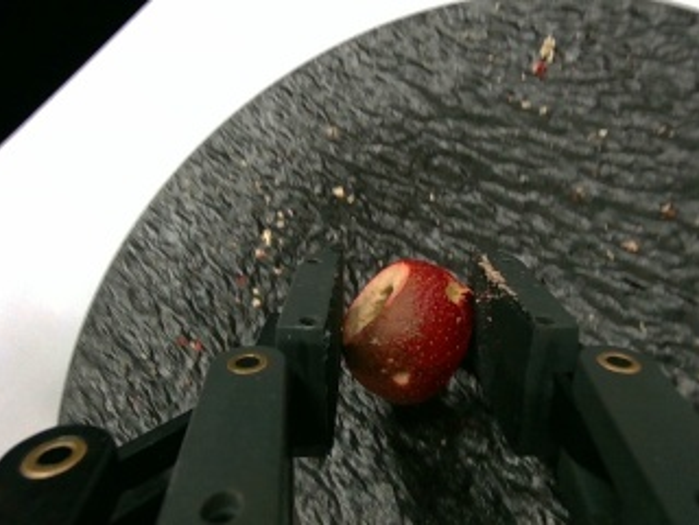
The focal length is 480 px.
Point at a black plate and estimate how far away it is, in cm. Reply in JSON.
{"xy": [479, 154], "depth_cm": 14.2}
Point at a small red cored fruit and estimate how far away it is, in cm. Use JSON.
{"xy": [409, 313], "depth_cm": 8.9}
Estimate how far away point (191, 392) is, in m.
0.140
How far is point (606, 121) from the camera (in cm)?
12.3
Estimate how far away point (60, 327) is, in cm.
21.4
